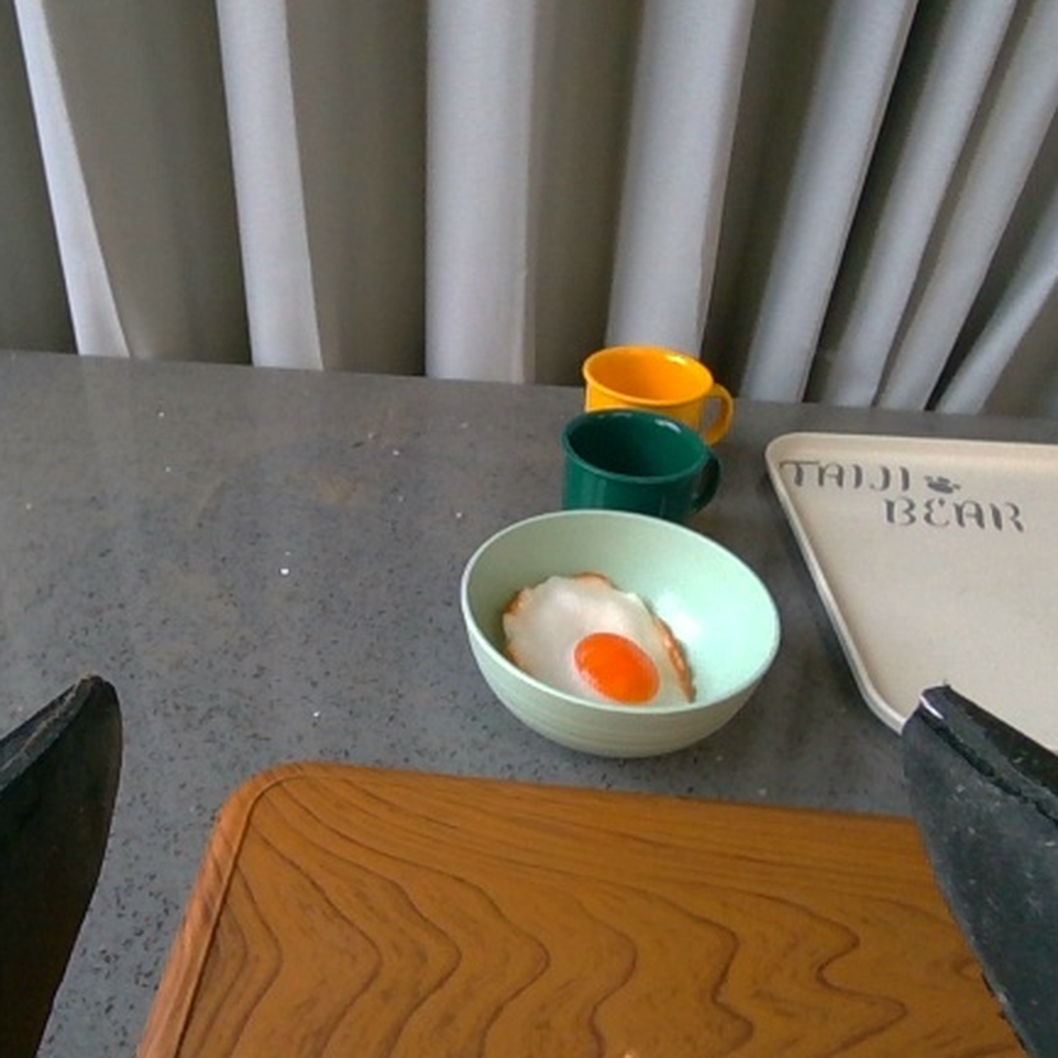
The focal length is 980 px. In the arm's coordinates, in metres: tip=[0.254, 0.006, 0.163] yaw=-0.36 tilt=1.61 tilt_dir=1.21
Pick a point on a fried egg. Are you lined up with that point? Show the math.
Fried egg: at (590, 638)
Spot straight below the gripper: below the image
Error right in the image ≈ 0.071 m
Error up in the image ≈ 0.263 m
Image right, in the arm's axes = (cos(yaw), sin(yaw)) = (cos(-0.36), sin(-0.36)) = (0.936, -0.352)
Image up, in the arm's axes = (-sin(yaw), cos(yaw)) = (0.352, 0.936)
Move = error right × image right + error up × image up = 0.071 × (0.936, -0.352) + 0.263 × (0.352, 0.936) = (0.159, 0.221) m
New position = tip + move = (0.254, 0.006) + (0.159, 0.221) = (0.413, 0.227) m
Length of the move = √(0.159² + 0.221²) = 0.272 m
Lined up (within 0.02 m)? 0.272 ≥ 0.02, so no
